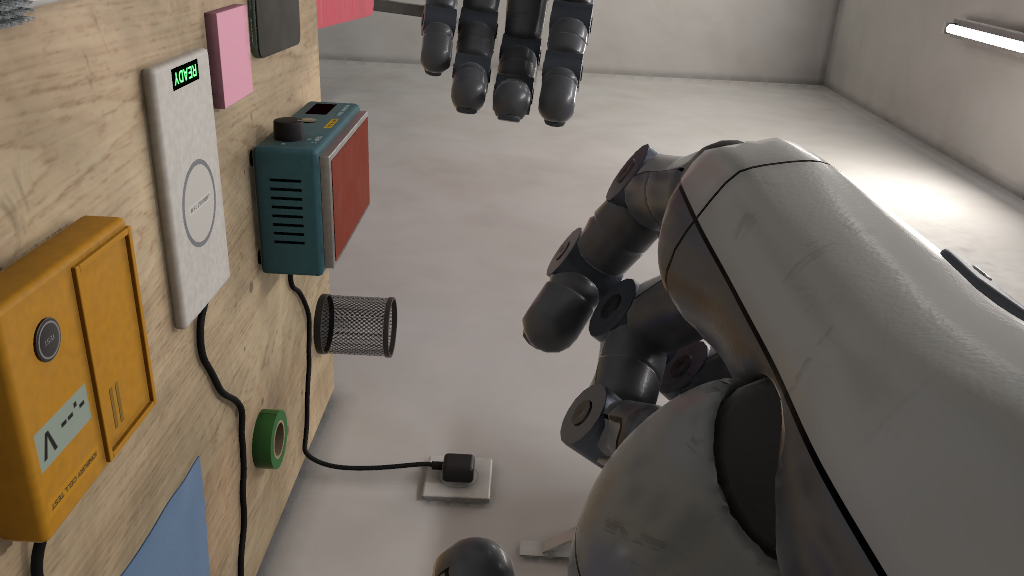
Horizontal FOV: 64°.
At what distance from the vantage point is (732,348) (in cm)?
10.8

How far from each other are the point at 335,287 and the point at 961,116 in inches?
86.75

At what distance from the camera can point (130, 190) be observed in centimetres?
54.6

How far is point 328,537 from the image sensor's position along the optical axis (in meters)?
0.95

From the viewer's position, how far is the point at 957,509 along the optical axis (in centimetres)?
7.1

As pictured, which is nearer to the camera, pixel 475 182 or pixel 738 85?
pixel 475 182

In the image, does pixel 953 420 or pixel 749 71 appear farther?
pixel 749 71

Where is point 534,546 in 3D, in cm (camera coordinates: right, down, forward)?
(2.6, 29.8, 95.2)

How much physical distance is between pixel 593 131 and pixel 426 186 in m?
0.88

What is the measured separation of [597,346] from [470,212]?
71.5 cm

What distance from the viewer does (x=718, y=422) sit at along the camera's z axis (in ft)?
0.33

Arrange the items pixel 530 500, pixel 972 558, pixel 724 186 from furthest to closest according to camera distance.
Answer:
pixel 530 500
pixel 724 186
pixel 972 558

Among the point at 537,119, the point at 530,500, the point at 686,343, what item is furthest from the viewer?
the point at 537,119

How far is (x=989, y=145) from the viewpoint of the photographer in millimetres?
2539

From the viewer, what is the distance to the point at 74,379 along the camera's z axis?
43.0 cm

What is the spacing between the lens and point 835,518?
0.08m

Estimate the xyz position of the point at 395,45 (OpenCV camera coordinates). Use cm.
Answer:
(-55.4, -115.2, 392.9)

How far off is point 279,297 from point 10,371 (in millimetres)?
539

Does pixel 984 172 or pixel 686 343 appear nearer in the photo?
pixel 686 343

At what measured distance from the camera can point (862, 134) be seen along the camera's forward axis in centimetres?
302.6

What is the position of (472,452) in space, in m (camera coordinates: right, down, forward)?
(-0.053, 0.223, 1.120)

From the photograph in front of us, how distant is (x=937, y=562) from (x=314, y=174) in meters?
0.76

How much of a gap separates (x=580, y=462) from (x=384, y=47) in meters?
3.22
